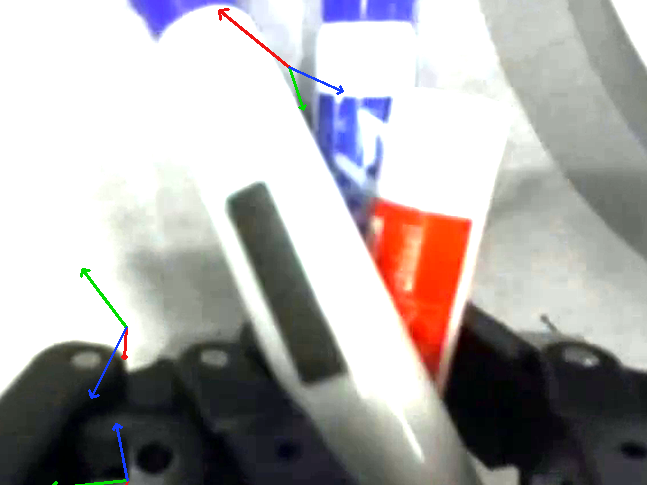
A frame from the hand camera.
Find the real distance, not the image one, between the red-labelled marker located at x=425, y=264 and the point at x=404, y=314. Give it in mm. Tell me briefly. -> Roughly 9 mm in a straight line.
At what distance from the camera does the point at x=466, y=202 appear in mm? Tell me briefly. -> Approximately 131 mm.
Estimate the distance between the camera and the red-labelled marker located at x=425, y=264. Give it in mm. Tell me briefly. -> 133 mm.
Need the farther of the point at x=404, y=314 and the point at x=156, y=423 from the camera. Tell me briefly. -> Probably the point at x=404, y=314.
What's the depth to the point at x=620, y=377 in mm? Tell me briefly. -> Maybe 125 mm.
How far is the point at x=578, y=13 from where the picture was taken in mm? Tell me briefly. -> About 164 mm from the camera.
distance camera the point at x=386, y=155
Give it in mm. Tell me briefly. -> 135 mm.
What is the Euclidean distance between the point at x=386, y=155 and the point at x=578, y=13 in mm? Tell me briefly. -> approx 55 mm
